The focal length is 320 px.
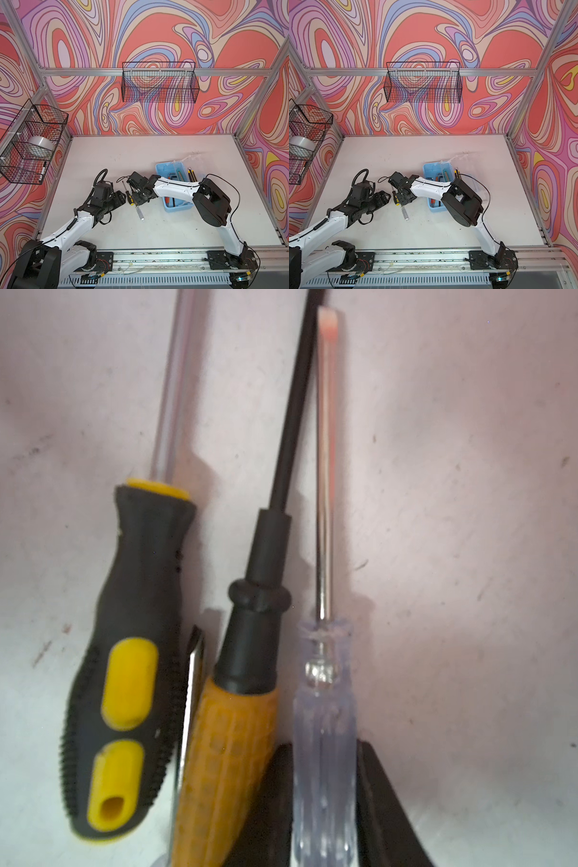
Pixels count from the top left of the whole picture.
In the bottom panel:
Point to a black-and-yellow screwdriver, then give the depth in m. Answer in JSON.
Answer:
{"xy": [126, 670], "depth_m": 0.079}

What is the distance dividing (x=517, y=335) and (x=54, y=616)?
0.474 feet

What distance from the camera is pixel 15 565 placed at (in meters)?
0.101

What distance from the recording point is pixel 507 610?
0.276 feet

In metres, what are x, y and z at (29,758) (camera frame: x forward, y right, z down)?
(0.109, -0.080, 0.053)

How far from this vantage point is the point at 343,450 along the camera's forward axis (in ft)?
0.278

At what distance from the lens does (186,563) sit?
94mm

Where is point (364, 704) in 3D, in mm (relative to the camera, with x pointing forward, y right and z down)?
(94, 23, 35)

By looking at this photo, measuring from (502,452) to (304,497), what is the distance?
54 millimetres

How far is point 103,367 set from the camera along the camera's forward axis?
0.295 feet

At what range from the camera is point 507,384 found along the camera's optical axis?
0.254ft

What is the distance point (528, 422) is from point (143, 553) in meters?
0.102

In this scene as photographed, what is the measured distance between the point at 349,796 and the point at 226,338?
0.379ft

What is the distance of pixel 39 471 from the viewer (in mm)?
96

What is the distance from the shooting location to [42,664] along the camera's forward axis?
104mm
